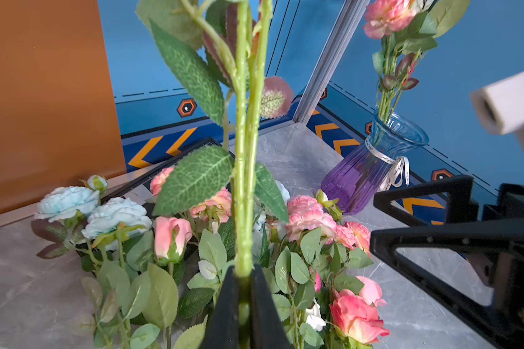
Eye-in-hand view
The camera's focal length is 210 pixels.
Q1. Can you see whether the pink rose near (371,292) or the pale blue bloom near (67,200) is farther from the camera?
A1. The pink rose

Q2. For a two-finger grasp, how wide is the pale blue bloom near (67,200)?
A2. 3.7 cm

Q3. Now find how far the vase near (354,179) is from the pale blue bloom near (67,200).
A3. 49.5 cm

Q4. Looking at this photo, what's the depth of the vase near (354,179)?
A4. 45.7 cm

